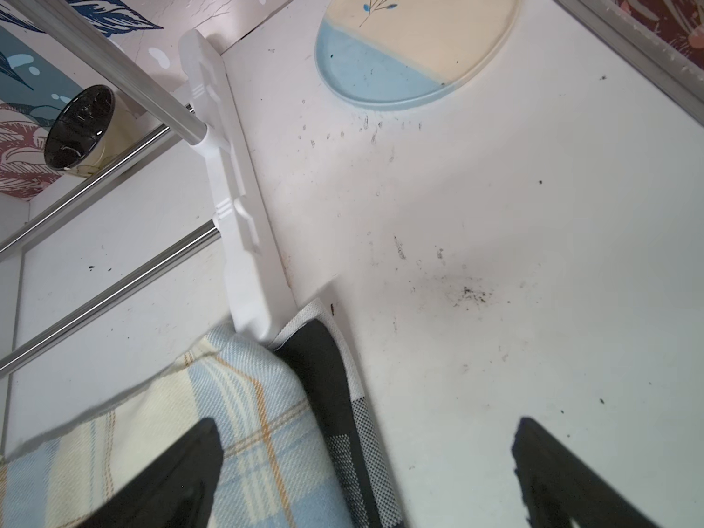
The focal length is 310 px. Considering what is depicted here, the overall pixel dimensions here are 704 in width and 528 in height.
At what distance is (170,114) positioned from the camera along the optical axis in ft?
0.89

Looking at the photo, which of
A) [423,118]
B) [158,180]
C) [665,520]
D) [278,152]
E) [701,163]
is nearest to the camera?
[665,520]

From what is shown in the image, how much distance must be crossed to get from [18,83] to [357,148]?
1.588 feet

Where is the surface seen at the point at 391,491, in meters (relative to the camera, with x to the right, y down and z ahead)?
(0.026, 0.137, 0.205)

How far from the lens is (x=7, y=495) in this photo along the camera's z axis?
0.29 metres

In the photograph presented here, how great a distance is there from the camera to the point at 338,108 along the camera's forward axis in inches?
12.82

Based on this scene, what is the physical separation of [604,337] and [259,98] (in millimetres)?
399

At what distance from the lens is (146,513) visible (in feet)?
0.22

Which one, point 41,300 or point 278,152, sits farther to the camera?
point 41,300

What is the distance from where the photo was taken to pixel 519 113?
0.824 ft

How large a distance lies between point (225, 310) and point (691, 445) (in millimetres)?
339

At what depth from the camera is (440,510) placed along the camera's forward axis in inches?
7.81

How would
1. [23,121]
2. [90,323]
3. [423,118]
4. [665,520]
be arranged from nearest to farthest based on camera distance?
[665,520], [423,118], [90,323], [23,121]

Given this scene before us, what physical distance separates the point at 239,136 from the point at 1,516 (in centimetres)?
38.3

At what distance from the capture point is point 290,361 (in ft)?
0.79

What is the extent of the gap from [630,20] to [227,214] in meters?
0.42

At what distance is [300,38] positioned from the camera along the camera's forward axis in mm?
381

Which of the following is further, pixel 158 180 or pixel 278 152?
pixel 158 180

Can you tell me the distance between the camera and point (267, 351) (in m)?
0.23

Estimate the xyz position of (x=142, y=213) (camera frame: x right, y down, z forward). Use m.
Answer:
(-0.255, -0.059, 0.393)

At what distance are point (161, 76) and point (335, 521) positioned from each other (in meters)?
0.56

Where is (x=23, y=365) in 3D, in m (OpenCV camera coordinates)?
(-0.371, 0.106, 0.376)

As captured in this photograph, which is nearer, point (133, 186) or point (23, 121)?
point (133, 186)
